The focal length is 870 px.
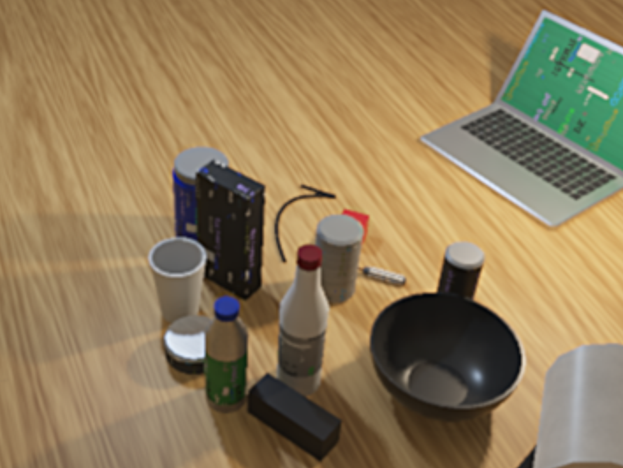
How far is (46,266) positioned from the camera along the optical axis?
51.29 inches

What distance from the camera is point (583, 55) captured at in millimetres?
1595

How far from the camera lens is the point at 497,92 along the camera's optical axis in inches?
69.46

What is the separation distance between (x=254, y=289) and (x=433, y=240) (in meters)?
0.315

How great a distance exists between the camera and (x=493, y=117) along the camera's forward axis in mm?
1671

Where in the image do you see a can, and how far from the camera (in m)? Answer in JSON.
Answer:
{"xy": [338, 255], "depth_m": 1.221}

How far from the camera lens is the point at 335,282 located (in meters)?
1.255

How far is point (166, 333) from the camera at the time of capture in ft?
3.852

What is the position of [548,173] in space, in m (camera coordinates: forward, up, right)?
(1.546, 0.105, 0.408)

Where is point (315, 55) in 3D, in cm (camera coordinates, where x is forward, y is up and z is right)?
(183.5, 37.5, 0.9)

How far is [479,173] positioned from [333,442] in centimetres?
63.4

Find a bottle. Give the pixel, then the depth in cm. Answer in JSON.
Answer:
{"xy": [303, 324], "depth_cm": 106.2}

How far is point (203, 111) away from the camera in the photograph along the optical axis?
1.649 meters

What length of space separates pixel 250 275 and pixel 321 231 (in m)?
0.123

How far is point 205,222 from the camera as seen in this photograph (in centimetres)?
123.5
